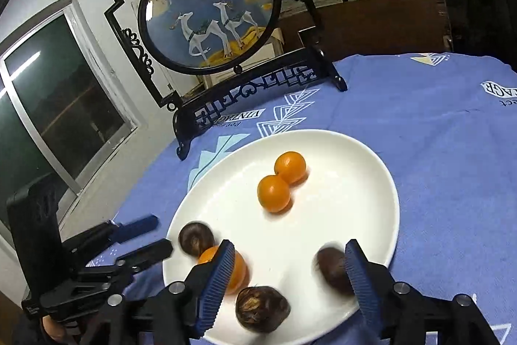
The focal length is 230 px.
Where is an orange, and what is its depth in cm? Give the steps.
Location: (274, 193)
Endpoints: (273, 175), (273, 212)
Apparent size = 212 - 175 = 37 px
True size ≈ 3.8 cm
Distance = focal length · true size / apparent size = 230 · 3.8 / 37 = 23.6 cm
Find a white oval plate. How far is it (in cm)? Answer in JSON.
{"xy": [347, 199], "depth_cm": 22.1}
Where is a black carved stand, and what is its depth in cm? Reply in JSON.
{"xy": [306, 64], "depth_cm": 44.4}
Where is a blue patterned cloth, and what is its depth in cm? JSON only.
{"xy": [483, 162], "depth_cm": 18.5}
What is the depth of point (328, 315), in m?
0.139
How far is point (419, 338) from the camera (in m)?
0.050
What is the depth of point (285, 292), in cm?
18.1
